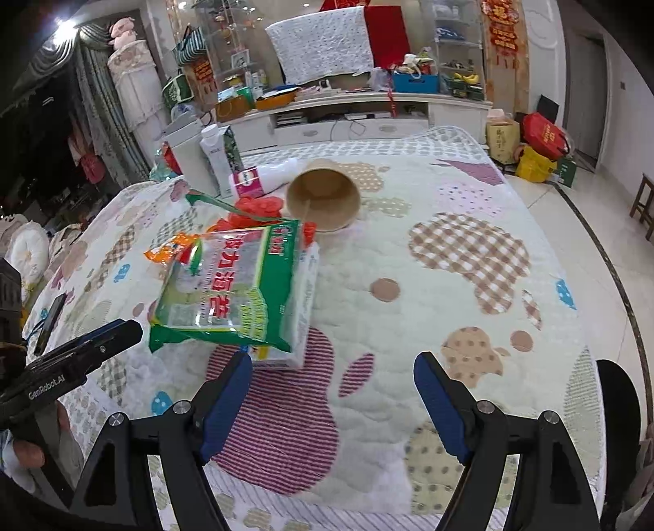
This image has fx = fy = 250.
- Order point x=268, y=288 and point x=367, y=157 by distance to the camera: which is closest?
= point x=268, y=288
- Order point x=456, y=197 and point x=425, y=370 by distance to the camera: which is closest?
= point x=425, y=370
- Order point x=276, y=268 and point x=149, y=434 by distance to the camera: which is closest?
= point x=149, y=434
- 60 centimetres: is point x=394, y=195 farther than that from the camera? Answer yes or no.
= No
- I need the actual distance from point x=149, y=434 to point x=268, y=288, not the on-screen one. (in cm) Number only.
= 12.2
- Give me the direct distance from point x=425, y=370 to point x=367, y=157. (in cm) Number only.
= 40.5
